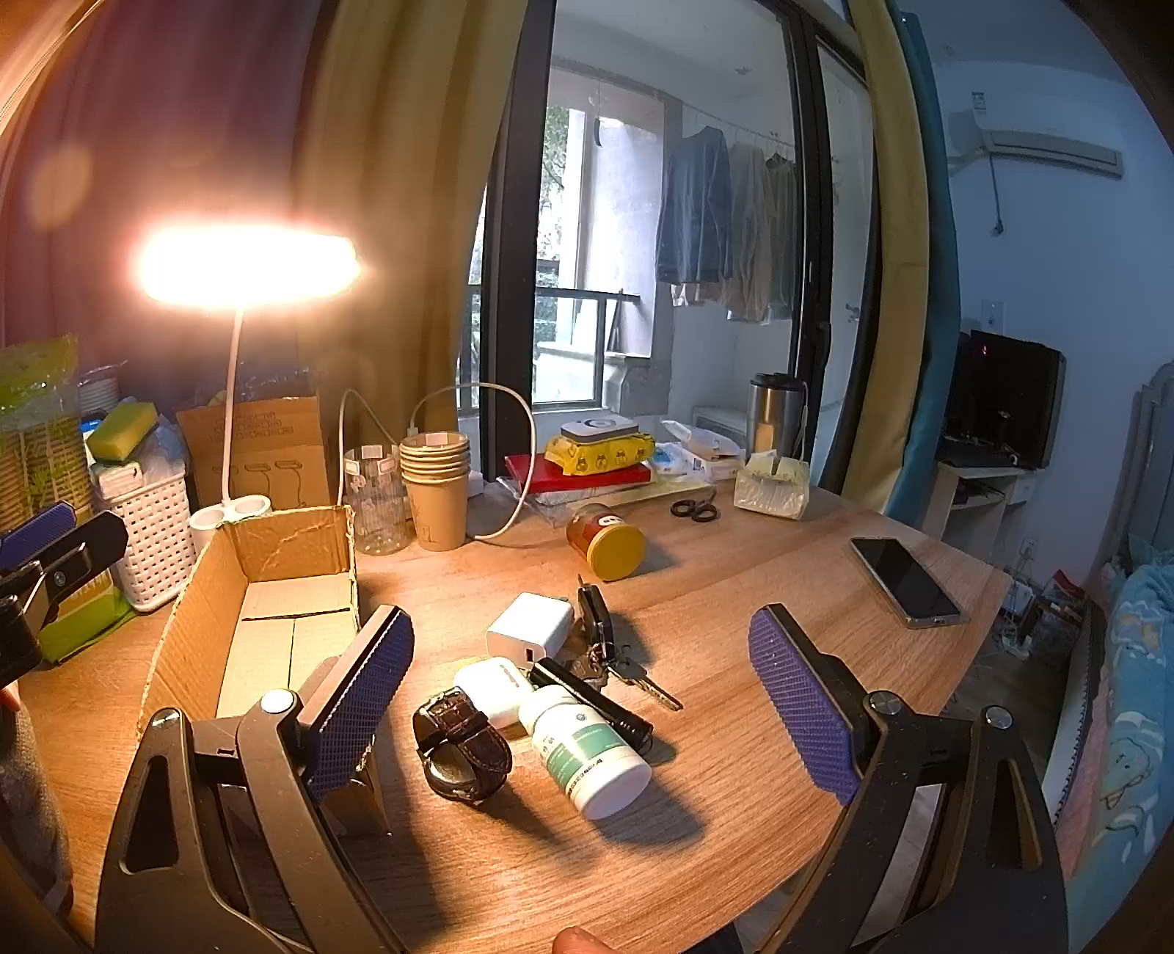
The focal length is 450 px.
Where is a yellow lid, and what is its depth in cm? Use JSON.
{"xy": [606, 540], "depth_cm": 39.4}
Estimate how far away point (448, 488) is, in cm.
42.9
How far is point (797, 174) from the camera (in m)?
0.917
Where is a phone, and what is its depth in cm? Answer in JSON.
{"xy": [905, 582], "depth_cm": 36.6}
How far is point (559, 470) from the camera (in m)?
0.587
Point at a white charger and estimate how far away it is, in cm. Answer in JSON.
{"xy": [529, 628], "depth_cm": 30.1}
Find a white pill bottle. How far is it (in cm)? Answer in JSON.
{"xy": [591, 749], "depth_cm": 19.0}
